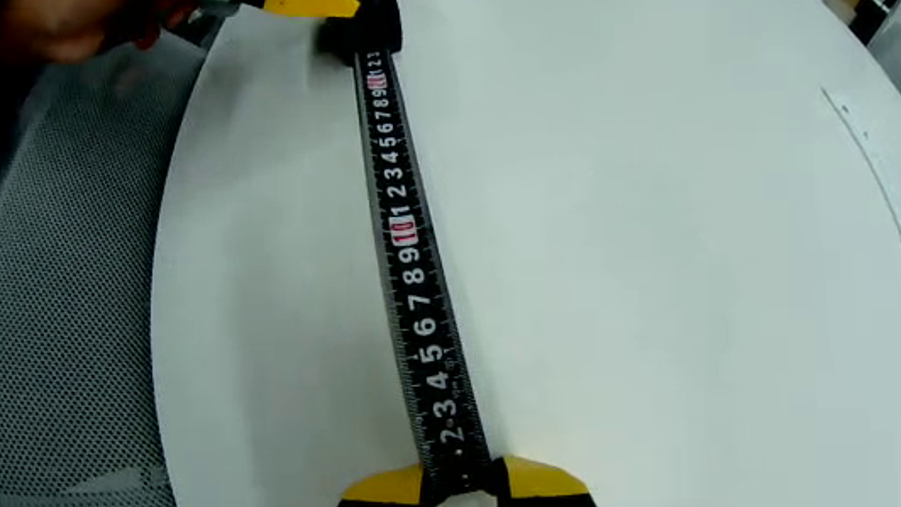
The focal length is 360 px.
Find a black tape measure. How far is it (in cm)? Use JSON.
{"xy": [439, 395], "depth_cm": 11.9}
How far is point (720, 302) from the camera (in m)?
0.139
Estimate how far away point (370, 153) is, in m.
0.156
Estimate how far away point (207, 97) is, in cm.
20.4
